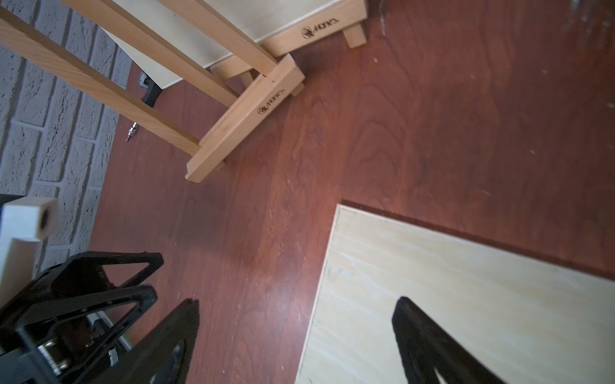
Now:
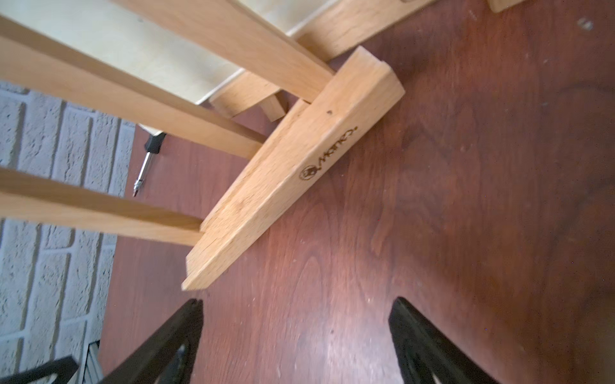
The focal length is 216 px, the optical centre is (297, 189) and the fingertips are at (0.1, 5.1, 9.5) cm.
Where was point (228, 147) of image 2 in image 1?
[220, 98]
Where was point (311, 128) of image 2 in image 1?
[264, 88]
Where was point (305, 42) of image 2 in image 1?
[263, 47]
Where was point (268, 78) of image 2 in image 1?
[245, 61]
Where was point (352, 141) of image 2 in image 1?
[283, 97]
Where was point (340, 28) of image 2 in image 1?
[279, 43]
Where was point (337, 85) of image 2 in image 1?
[277, 69]
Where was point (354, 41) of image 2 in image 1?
[286, 50]
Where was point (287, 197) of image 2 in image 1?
[250, 123]
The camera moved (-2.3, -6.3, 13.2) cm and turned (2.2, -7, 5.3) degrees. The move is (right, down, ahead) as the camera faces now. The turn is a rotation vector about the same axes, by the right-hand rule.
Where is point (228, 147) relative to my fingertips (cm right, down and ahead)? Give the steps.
In image 1: (220, 98)
Lens distortion: small, but non-square pixels can throw off triangulation
Depth by eye ≈ 15.0 cm
Right of the camera ≈ -4.8 cm
Down from the camera ≈ -2.7 cm
From the fingertips = (right, down, depth) - fingertips = (-4.8, -2.7, 15.0) - (0.1, 5.1, 9.5) = (-4.9, -7.8, 5.5) cm
Is that point where the fingertips would close? no
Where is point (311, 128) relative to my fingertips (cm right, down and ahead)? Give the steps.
In image 1: (264, 88)
Lens distortion: small
Without the rotation = (264, 88) rotated by (-2.2, 7, -5.3) degrees = (282, 101)
Shift in x = 282 - 311 = -29 px
Pixels from centre = 282 - 297 = -15 px
Depth = (focal length × move right - pixels from centre × move ahead) / shift = (216 × (-2.3) - (-15) × 13.2) / (-29) = (-496.8 - (-198)) / (-29) = -298.8 / (-29) = 10.3 cm
Right of the camera ≈ 0.7 cm
Down from the camera ≈ -2.7 cm
From the fingertips = (right, down, depth) - fingertips = (0.7, -2.7, 10.3) - (0.1, 5.1, 9.5) = (0.6, -7.8, 0.8) cm
Is that point where the fingertips would close? no
